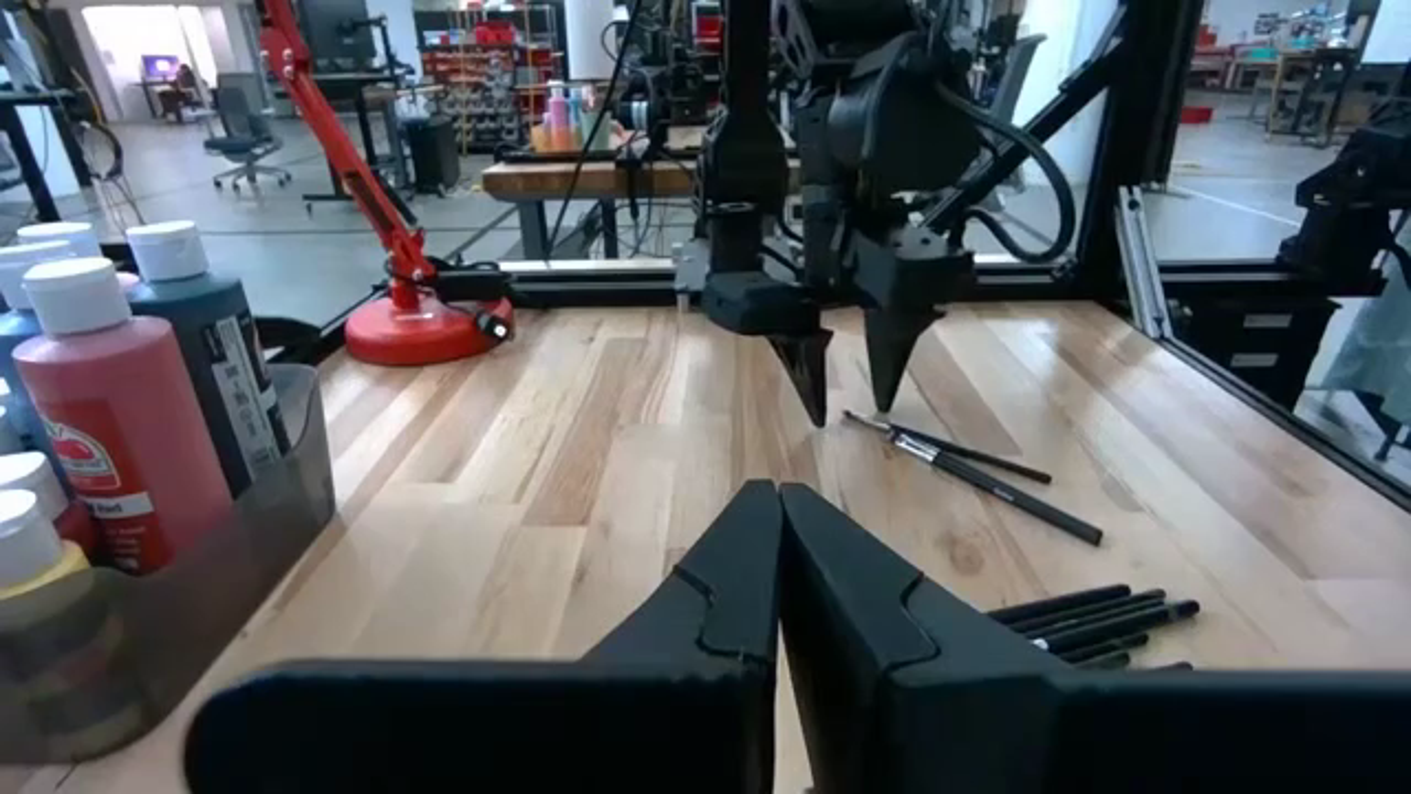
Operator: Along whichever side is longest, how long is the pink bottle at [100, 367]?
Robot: approximately 12.2 centimetres
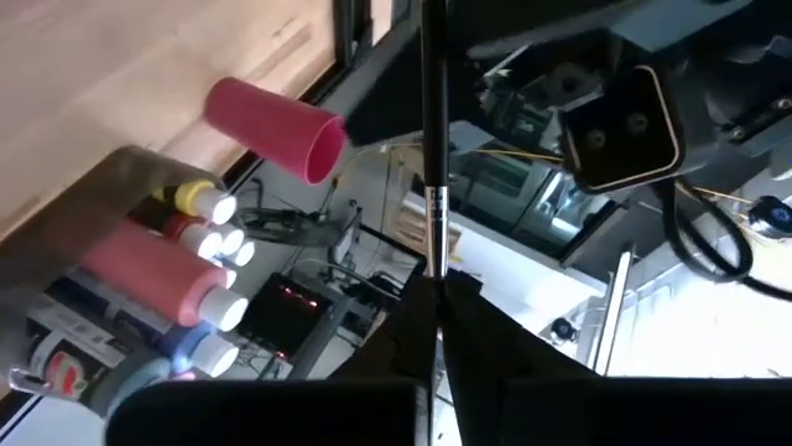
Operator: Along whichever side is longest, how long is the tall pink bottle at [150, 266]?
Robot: approximately 11.8 centimetres
